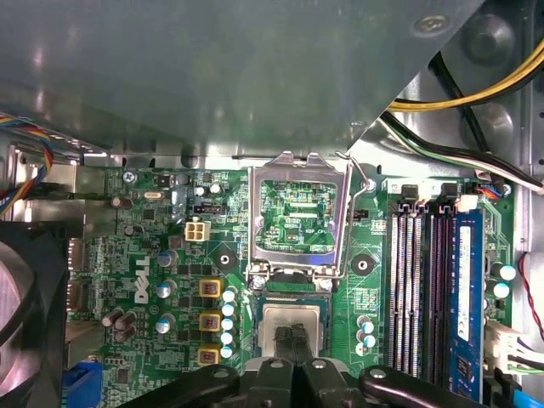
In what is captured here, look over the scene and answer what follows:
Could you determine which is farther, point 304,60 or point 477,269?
point 477,269

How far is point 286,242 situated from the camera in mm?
185

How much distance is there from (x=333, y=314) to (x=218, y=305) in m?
0.063

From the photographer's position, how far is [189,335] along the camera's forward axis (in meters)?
0.185

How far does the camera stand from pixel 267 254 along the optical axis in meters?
0.178

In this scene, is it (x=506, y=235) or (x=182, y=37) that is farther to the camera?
(x=506, y=235)

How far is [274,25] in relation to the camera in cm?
5.9

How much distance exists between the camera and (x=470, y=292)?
0.506 ft

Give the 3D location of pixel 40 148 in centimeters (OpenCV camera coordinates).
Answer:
(-11.3, -2.9, 16.2)

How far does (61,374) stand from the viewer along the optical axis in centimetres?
13.9

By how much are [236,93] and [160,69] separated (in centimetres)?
2.2

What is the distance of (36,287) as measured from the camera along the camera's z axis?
12.9 cm

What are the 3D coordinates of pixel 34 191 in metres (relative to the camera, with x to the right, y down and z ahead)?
(-0.110, -0.008, 0.154)

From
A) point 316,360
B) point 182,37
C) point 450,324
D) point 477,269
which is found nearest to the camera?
point 182,37

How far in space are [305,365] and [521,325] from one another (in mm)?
143

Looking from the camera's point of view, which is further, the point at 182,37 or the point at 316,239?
the point at 316,239

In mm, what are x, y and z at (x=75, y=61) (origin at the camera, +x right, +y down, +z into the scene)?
(-46, -34, 77)

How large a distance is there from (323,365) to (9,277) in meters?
0.121

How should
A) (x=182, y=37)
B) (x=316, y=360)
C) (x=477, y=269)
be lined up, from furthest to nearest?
(x=477, y=269), (x=316, y=360), (x=182, y=37)

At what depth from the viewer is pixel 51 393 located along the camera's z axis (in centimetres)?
13.3

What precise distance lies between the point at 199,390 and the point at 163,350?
0.108 m

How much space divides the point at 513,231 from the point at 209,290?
17.0 centimetres

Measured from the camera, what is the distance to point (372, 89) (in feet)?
0.286
